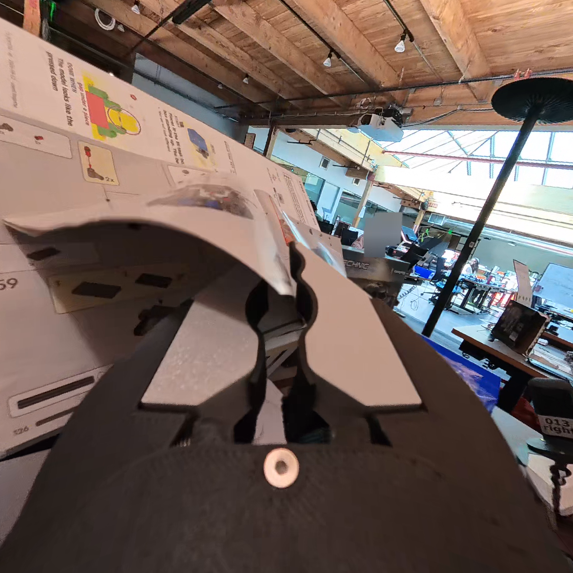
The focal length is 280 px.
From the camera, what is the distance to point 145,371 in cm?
7.1

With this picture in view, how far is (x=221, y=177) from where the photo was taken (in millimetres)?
315

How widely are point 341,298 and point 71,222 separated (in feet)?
0.491

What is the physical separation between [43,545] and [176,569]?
0.020 meters

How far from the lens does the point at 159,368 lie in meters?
0.072

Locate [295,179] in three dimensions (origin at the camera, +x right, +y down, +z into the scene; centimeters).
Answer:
(1.8, -20.8, 53.0)

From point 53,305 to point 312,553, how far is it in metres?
0.182

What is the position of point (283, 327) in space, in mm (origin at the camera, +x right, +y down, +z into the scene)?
(-2, 37, 261)

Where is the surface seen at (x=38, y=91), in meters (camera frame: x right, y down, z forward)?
(-0.190, -0.150, 0.206)

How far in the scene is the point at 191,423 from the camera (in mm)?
62

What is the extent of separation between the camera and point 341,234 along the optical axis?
4179mm

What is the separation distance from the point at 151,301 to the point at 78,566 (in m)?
0.169

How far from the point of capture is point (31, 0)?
10.927ft

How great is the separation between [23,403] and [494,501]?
0.611ft

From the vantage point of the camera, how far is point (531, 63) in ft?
10.286

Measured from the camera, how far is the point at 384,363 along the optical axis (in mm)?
74

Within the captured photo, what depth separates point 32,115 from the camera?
0.197m

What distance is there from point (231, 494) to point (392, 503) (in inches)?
1.03
